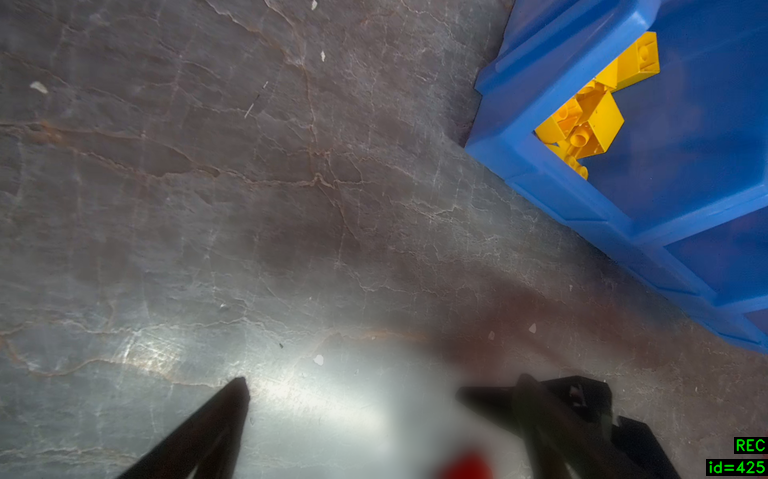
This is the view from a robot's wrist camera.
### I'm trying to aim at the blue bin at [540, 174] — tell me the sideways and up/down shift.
right by 4.2 inches and up by 1.7 inches

